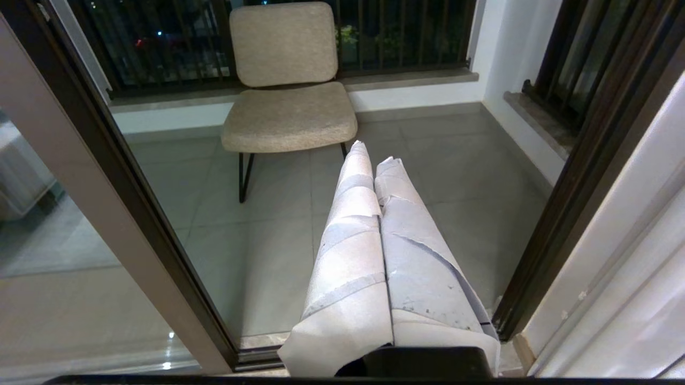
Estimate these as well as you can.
(1) Tell me the distance from the camera to the point at (296, 158). In meters, please. No need to be exact.
Solution: about 2.0 m
(2) Find a beige chair and give the pixel.
Solution: (289, 107)
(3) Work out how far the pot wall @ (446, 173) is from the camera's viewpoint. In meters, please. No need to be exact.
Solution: The camera can't see the pot wall from here.
(4) How far away does the point at (209, 169) sit from the point where this was shot? In meters, please. No need to be exact.
Solution: about 2.0 m
(5) please estimate depth for the tiled floor @ (268, 240)
In meters, please. No need to be exact.
Solution: about 1.6 m
(6) Does this frame include the balcony door?
Solution: yes
